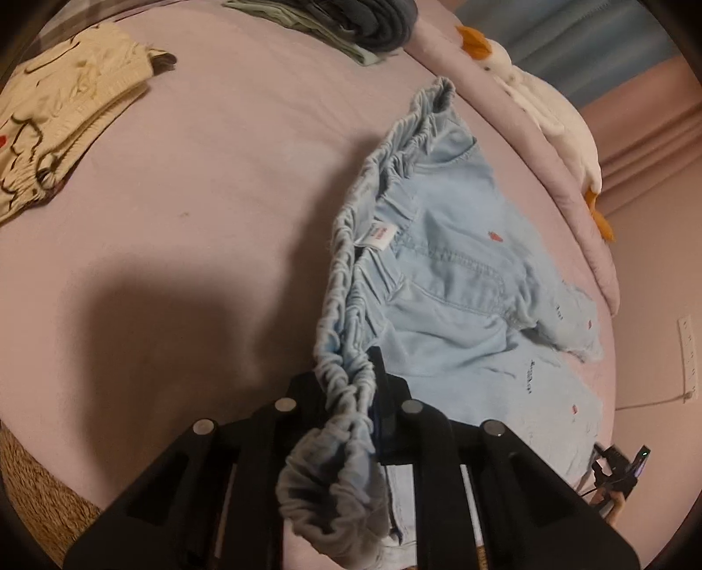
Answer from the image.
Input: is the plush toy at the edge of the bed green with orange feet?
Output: no, it's white with orange parts
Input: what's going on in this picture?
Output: a black gripper is holding a pair of light blue denim pants by the waistband over a pink bed, with other folded clothes and a white plush toy nearby.
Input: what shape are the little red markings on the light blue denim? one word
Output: hearts
Input: What's the range from the camera to the gathered elastic waistband at (346, 280)? Round it. Use a full sentence.
Output: The picture puts the gathered elastic waistband at (346, 280) at a depth of 10 cm.
